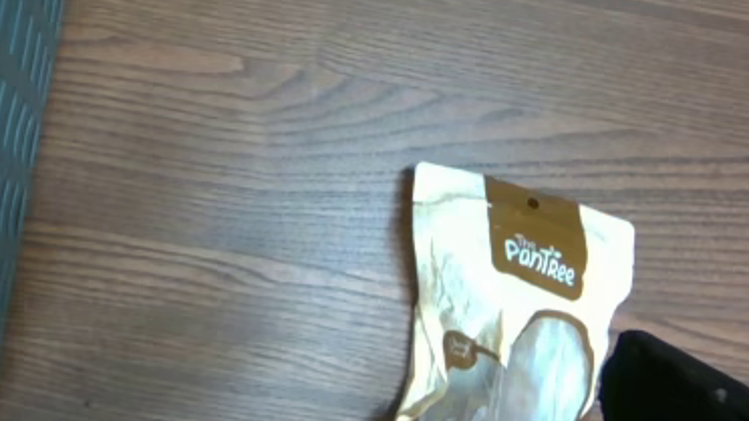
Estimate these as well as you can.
To find the packet seen at (x=526, y=256) in a copy of this photo rotated 180 degrees, should you look on the right or left?
left
Moving the packet seen at (x=526, y=256) away from the photo's centre by pulling: which side is the puller on, left or right?
right
